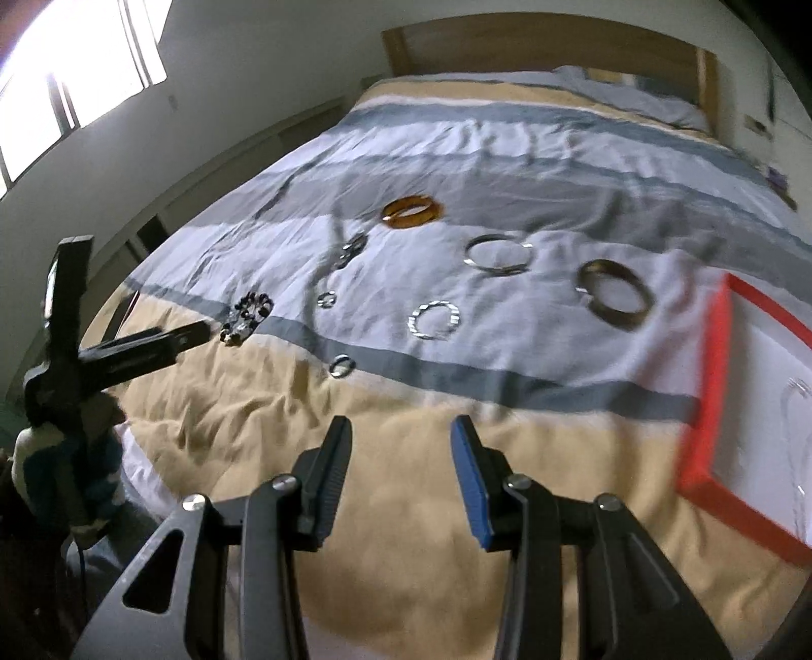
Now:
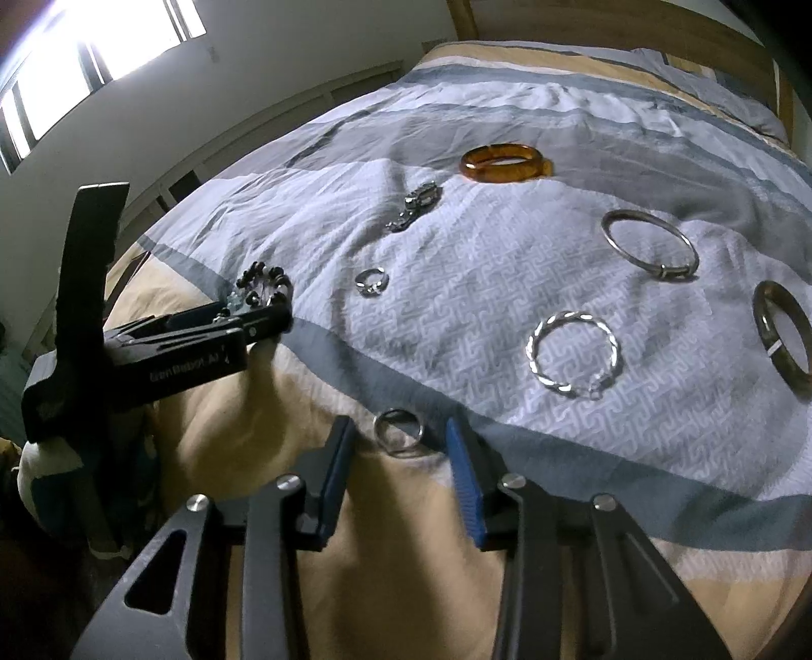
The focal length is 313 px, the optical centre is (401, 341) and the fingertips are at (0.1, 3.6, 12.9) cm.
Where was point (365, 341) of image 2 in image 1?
[325, 330]
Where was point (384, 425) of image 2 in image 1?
[336, 366]
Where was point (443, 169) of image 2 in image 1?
[369, 220]
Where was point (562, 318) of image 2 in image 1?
[430, 305]
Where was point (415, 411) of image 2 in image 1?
[352, 357]
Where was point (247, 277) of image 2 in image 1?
[242, 302]
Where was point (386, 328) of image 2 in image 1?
[336, 322]
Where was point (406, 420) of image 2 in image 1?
[344, 360]
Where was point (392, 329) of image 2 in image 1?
[339, 322]
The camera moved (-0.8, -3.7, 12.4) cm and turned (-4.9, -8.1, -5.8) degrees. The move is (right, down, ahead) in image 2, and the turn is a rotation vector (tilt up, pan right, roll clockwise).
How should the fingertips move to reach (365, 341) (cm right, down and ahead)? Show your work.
In image 1: (325, 330)
Lens distortion: small
Without the rotation = (325, 330) rotated by (4.9, 8.1, 5.8) degrees = (373, 298)
Disparity in y = 298 - 341 = -43 px
Pixels from centre = 298 - 341 = -43 px
Depth = (focal length × move down - pixels from centre × move ahead) / disparity = (313 × (-3.7) - (-43) × 12.4) / (-43) = (-1158.1 - (-533.2)) / (-43) = -624.9 / (-43) = 14.5 cm
Right of the camera = (x - centre x) × depth / focal length = (365 - 401) × 14.5 / 313 = -1.7 cm
Down from the camera = (y - centre y) × depth / focal length = (341 - 341) × 14.5 / 313 = 0.0 cm
Offset = (right, down, depth) - fingertips = (-1.7, 0.0, 14.5) - (0.1, 3.6, 12.9) = (-1.8, -3.6, 1.6) cm
Between the fingers? no
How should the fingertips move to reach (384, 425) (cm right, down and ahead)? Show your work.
In image 1: (336, 366)
Lens distortion: small
Without the rotation = (336, 366) rotated by (4.9, 8.1, 5.8) degrees = (380, 335)
Disparity in y = 335 - 425 = -90 px
Pixels from centre = 335 - 341 = -6 px
Depth = (focal length × move down - pixels from centre × move ahead) / disparity = (313 × (-3.7) - (-6) × 12.4) / (-90) = (-1158.1 - (-74.4)) / (-90) = -1083.7 / (-90) = 12.0 cm
Right of the camera = (x - centre x) × depth / focal length = (384 - 401) × 12.0 / 313 = -0.7 cm
Down from the camera = (y - centre y) × depth / focal length = (425 - 341) × 12.0 / 313 = 3.2 cm
Offset = (right, down, depth) - fingertips = (-0.7, 3.2, 12.0) - (0.1, 3.6, 12.9) = (-0.8, -0.4, -0.9) cm
Between the fingers? yes
